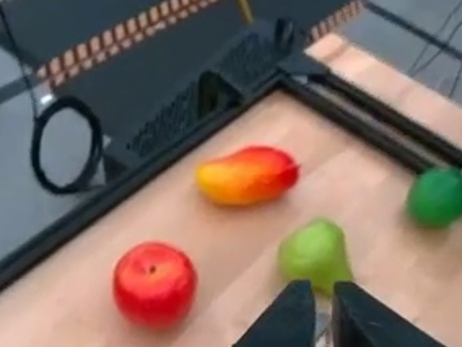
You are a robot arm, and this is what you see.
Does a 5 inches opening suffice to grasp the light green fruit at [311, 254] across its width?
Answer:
Yes.
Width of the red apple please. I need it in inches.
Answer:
2.9
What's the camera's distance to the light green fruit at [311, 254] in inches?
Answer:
20.8
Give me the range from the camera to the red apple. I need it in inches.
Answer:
18.5
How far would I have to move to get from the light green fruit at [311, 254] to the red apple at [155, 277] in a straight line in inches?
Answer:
6.1
